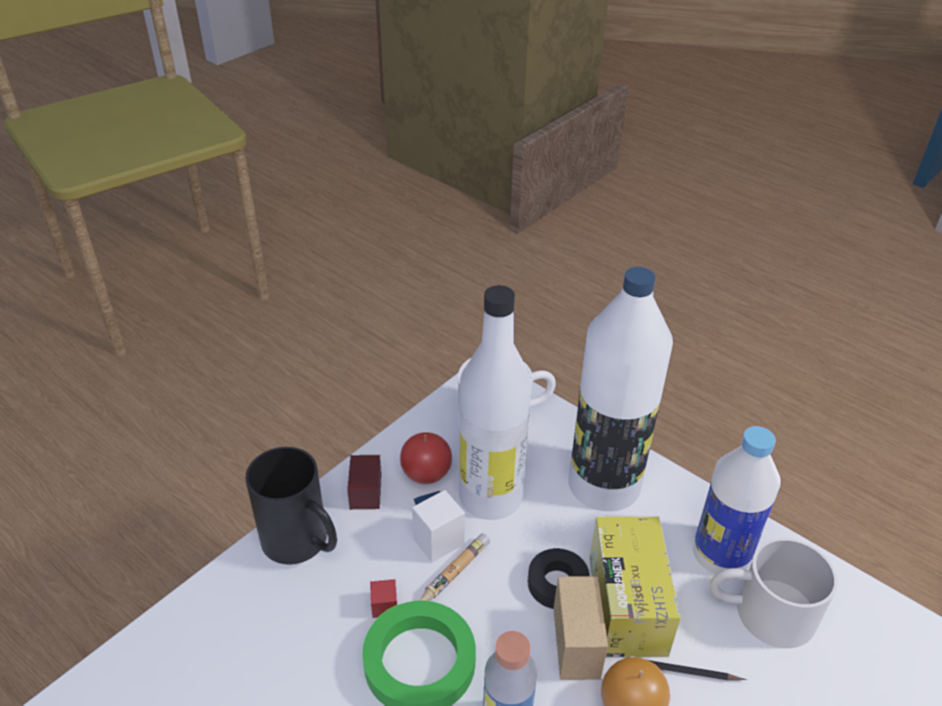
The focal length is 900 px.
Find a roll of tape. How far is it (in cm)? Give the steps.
Position in the image: (413, 620)
Edge pixels: (362, 653), (476, 653)
Span in the image = 476 - 362 = 114 px
True span ≈ 11.2 cm
Depth = focal length * true span / span in the image = 900 * 11.2 / 114 = 88.4 cm
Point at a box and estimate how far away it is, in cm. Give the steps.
Position in the image: (580, 629)
Edge pixels: (575, 576), (585, 679)
Span in the image = sqrt((585 - 575)^2 + (679 - 576)^2) = 103 px
True span ≈ 9.8 cm
Depth = focal length * true span / span in the image = 900 * 9.8 / 103 = 85.6 cm
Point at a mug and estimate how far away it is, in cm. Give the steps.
Position in the image: (293, 516)
Edge pixels: (272, 448), (305, 560)
Span in the image = sqrt((305 - 272)^2 + (560 - 448)^2) = 117 px
True span ≈ 12.9 cm
Depth = focal length * true span / span in the image = 900 * 12.9 / 117 = 99.2 cm
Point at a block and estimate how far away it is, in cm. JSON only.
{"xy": [383, 596], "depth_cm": 93.0}
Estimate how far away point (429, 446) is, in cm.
104.8
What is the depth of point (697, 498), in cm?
106.8
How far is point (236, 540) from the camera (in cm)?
175.2
